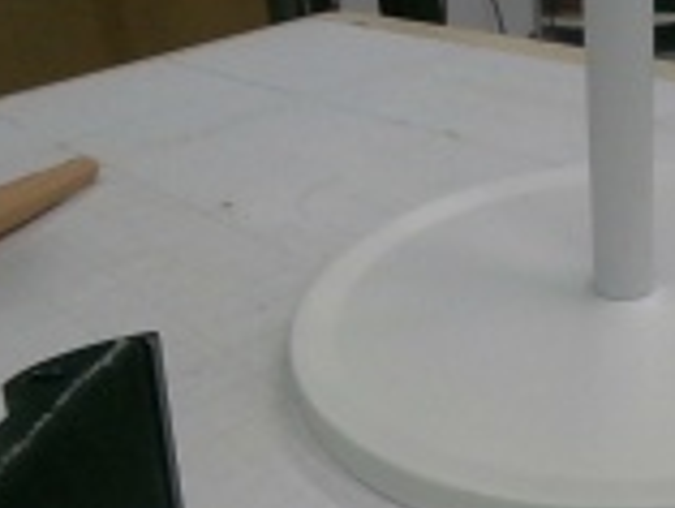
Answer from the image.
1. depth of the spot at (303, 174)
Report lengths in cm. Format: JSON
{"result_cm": 45.3}
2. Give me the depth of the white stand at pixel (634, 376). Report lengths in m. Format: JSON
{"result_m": 0.233}
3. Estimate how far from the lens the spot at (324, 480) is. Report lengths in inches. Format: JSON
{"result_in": 9.4}
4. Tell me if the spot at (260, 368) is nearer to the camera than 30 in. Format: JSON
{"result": true}
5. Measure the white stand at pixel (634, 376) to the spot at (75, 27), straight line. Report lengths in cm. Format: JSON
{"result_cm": 165.3}
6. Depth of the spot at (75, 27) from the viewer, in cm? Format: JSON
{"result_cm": 174.8}
